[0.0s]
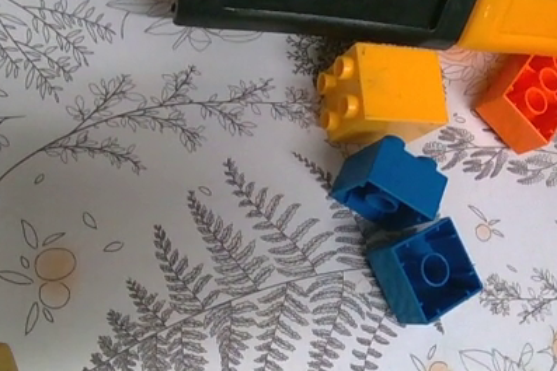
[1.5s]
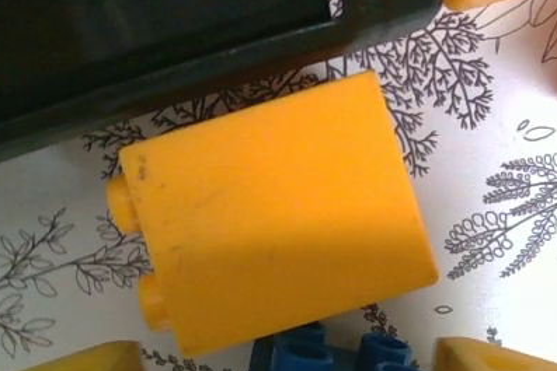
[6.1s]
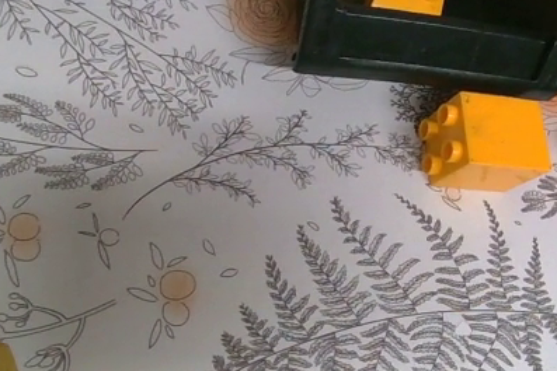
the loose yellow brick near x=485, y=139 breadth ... 5.2 centimeters
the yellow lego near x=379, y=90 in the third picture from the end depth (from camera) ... 20.9 centimeters
